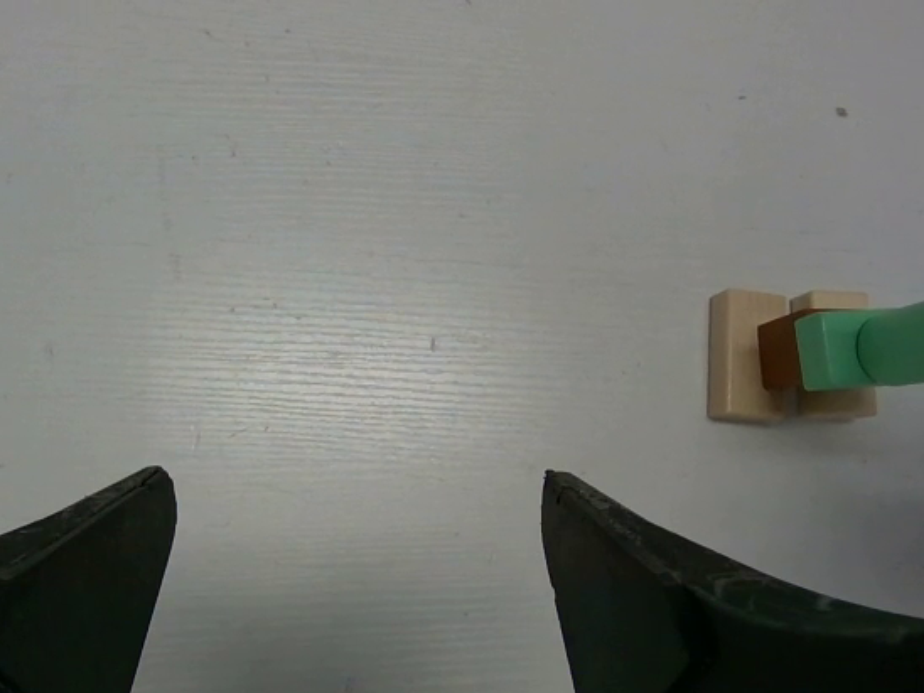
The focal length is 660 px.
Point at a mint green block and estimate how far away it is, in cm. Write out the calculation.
Location: (827, 336)
Edges: (836, 311), (836, 388)
Span in the image = 388 − 311 = 77 px
Physical span ≈ 3.1 cm
Distance from the camera = focal length × physical span / span in the image = 660 × 3.1 / 77 = 26.6 cm
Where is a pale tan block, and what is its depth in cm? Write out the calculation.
Location: (737, 311)
Edges: (746, 420), (748, 290)
Span in the image = √((748 − 746)² + (420 − 290)²) = 130 px
Physical span ≈ 6.1 cm
Distance from the camera = focal length × physical span / span in the image = 660 × 6.1 / 130 = 31.0 cm
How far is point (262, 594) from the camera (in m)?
0.279
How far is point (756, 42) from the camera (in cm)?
34.0
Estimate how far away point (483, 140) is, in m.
0.316
